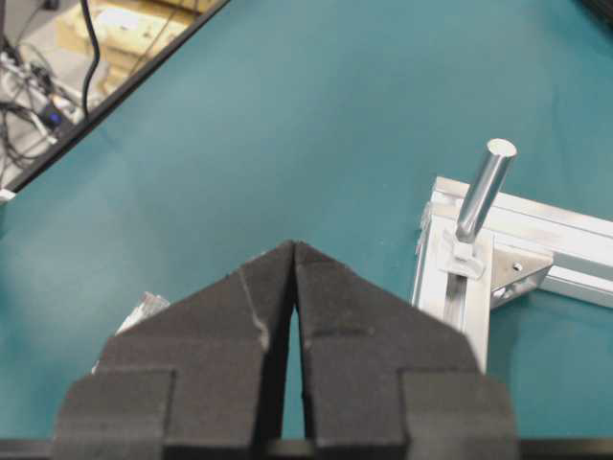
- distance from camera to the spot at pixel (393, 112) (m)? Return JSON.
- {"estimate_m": 0.372}
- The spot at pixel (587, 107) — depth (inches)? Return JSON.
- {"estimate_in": 15.8}
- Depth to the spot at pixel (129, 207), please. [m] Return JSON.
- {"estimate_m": 0.295}
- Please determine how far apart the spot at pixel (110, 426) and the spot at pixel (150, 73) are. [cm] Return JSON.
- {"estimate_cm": 33.8}
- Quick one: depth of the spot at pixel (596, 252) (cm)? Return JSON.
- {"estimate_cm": 28.9}
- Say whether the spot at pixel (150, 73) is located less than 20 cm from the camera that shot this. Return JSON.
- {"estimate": false}
